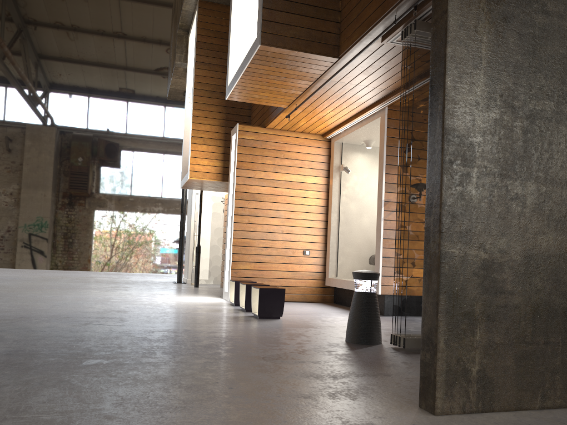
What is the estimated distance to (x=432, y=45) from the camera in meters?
2.78

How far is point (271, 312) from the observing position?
616 cm

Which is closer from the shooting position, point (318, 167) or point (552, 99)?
point (552, 99)

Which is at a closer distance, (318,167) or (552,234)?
(552,234)

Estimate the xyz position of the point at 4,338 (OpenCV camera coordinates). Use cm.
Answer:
(-233, 105, 406)

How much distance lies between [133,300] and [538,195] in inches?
255

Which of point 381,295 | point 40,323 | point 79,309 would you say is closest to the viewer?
point 40,323

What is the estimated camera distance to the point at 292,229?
8.79 meters

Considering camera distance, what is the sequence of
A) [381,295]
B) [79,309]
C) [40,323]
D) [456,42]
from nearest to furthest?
[456,42] → [40,323] → [79,309] → [381,295]

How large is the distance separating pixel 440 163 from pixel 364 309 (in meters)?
2.32

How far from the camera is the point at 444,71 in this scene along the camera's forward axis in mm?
2647

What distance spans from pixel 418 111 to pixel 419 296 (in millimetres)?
1669

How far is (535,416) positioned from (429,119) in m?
1.68

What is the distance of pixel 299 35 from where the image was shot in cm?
557

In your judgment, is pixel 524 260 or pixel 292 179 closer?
pixel 524 260

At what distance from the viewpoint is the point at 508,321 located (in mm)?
2641

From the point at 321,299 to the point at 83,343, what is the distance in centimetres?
541

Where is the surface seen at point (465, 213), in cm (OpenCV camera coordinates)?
(96, 1, 261)

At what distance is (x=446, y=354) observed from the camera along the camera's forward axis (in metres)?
2.51

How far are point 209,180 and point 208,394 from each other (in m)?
7.24

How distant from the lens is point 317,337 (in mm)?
4854

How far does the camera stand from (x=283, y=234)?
28.7ft

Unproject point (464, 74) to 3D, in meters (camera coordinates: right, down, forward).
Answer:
(0.97, -0.74, 2.67)
